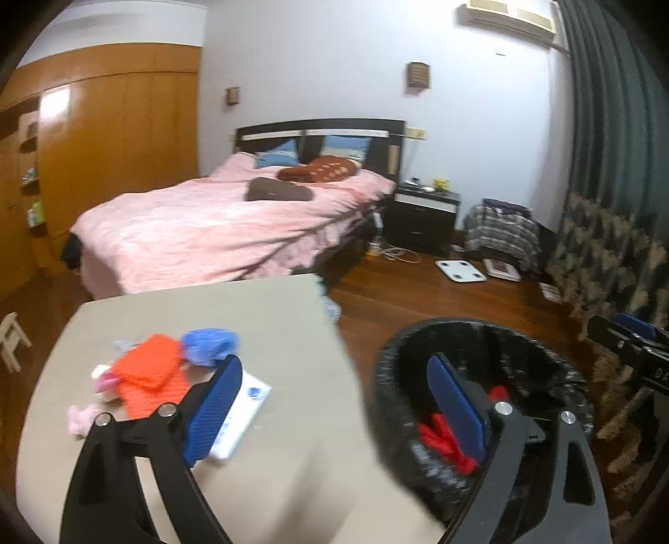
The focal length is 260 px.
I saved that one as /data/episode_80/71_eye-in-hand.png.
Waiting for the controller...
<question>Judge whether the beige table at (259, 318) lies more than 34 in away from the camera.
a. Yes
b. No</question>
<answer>b</answer>
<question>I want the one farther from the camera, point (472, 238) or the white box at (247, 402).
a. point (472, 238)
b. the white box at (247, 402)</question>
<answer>a</answer>
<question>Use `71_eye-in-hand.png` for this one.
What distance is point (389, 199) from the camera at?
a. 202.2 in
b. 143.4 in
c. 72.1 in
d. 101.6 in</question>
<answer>c</answer>
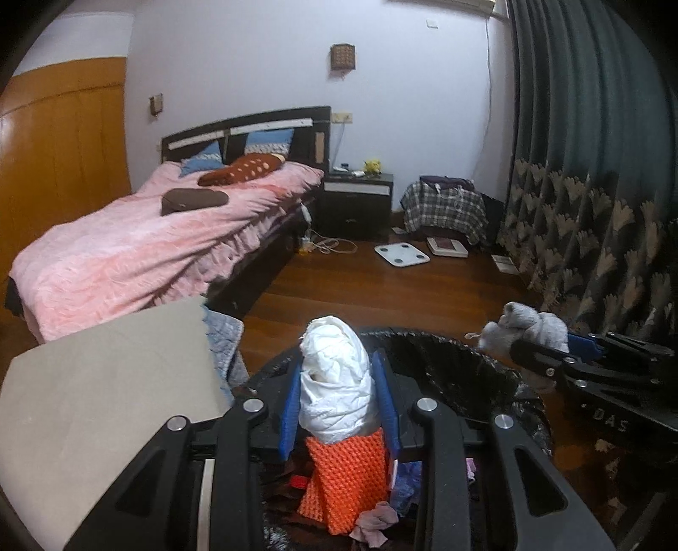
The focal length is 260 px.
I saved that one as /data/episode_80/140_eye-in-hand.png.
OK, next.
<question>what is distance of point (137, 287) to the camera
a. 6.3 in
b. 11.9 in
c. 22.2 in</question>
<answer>c</answer>
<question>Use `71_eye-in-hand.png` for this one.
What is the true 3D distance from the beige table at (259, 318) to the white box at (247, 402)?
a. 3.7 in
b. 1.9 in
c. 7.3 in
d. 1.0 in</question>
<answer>c</answer>
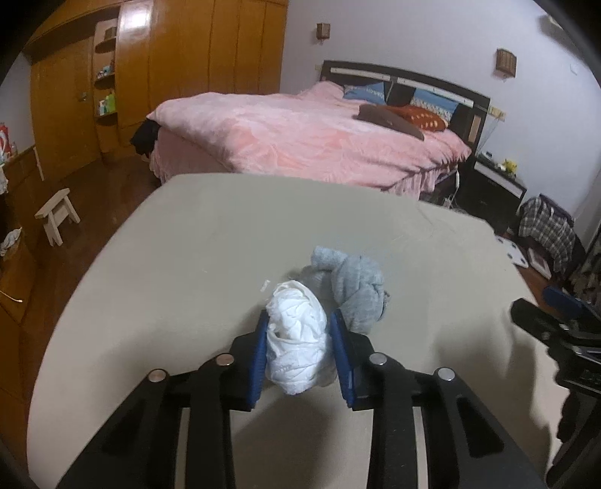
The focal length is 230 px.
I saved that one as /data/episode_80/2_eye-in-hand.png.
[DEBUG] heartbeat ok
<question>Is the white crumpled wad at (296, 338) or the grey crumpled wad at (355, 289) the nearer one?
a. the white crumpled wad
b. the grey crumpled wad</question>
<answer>a</answer>
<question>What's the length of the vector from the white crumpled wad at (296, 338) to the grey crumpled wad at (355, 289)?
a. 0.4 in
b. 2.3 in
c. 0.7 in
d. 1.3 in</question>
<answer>b</answer>
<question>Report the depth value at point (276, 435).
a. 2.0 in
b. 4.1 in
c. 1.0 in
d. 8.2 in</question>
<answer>b</answer>
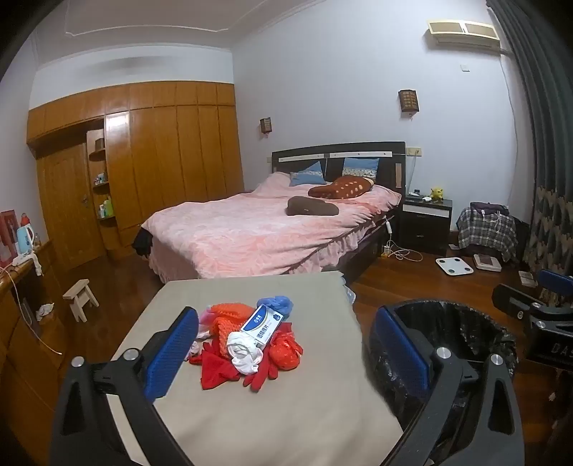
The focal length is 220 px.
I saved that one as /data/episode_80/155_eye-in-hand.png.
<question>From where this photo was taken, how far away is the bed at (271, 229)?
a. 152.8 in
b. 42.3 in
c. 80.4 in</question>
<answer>b</answer>
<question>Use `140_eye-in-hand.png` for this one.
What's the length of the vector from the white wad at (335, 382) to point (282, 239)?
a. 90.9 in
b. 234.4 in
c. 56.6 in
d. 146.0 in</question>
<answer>c</answer>
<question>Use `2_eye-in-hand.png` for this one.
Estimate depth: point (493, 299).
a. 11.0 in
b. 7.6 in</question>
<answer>b</answer>
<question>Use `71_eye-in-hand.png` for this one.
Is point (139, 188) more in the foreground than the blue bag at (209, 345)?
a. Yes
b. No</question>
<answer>b</answer>
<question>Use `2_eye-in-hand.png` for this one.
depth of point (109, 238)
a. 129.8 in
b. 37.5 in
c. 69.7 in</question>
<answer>b</answer>
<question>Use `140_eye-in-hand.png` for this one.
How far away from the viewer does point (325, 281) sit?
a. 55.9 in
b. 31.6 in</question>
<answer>a</answer>
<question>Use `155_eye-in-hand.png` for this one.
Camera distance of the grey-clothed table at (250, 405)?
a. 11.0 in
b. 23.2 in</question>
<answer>a</answer>
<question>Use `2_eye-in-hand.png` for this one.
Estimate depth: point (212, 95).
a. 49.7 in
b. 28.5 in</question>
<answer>a</answer>
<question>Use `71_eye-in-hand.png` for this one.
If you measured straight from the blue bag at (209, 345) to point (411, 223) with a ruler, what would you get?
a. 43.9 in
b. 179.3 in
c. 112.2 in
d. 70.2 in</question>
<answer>d</answer>
